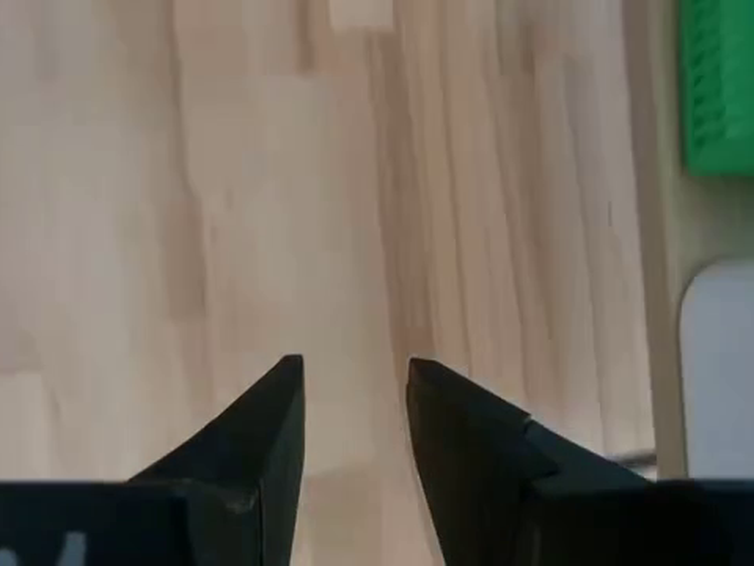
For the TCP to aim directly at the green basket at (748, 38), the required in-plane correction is 12.0 cm to the right and 7.2 cm up.
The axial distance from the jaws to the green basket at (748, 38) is 7.4 cm.
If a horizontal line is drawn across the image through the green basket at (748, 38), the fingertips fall below it.
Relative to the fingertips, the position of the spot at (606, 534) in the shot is lower.
